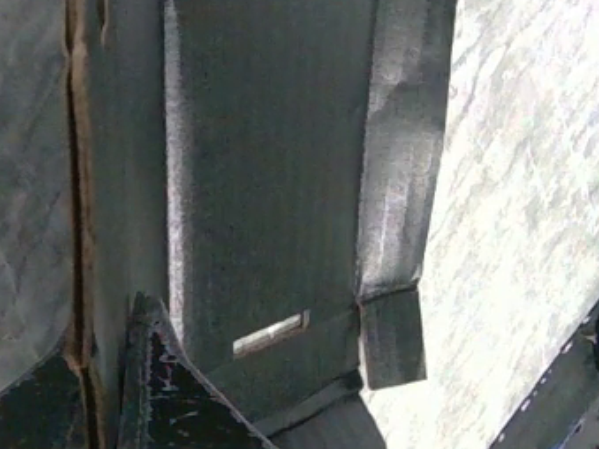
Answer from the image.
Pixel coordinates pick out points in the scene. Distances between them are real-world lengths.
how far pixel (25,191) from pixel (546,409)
They're about 13.3 inches apart.

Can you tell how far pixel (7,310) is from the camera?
It's roughly 6.8 inches from the lens.

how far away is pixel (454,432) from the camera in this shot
Looks like 14.3 inches.

